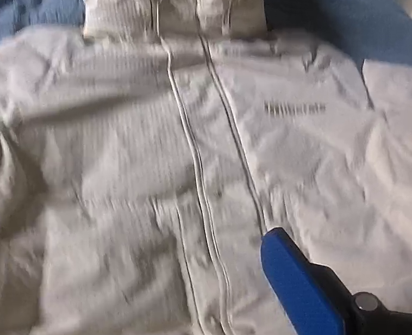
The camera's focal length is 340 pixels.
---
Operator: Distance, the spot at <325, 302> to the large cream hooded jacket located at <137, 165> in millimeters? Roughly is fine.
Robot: 259
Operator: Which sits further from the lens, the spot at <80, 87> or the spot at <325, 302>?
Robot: spot at <80, 87>
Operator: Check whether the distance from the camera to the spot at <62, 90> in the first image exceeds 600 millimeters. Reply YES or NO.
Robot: NO.
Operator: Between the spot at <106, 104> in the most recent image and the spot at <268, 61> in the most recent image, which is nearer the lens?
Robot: spot at <106, 104> in the most recent image
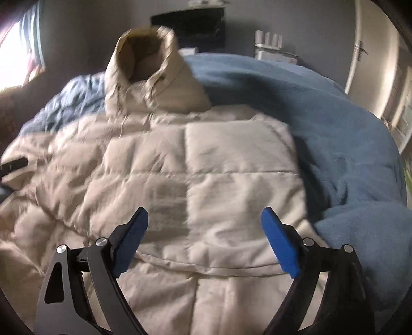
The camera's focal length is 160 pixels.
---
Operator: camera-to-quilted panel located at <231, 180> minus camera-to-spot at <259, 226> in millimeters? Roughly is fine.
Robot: 35
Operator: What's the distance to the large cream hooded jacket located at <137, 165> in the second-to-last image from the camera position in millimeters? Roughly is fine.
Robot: 315
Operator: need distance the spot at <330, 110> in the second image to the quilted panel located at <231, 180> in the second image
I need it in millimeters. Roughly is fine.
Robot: 305
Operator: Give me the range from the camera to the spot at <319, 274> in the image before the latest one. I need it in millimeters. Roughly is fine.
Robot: 89
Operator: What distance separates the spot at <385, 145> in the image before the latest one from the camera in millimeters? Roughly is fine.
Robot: 374
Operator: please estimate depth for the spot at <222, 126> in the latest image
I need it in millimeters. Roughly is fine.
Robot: 220
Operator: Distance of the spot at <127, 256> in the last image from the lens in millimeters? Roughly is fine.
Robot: 70
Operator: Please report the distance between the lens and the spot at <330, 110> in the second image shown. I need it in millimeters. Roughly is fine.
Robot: 257
